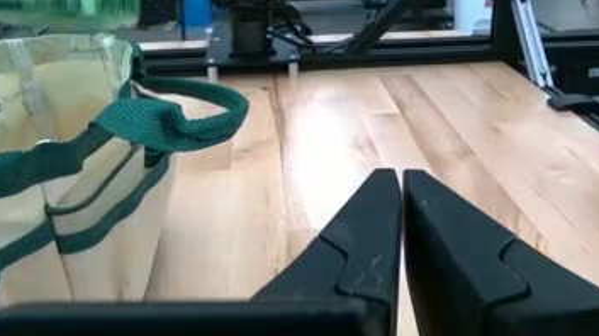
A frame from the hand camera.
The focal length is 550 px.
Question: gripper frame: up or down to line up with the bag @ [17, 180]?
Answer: down

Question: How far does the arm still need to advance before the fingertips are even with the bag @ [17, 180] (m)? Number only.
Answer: 0.080

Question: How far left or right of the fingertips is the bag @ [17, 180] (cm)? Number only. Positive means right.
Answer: -13.2

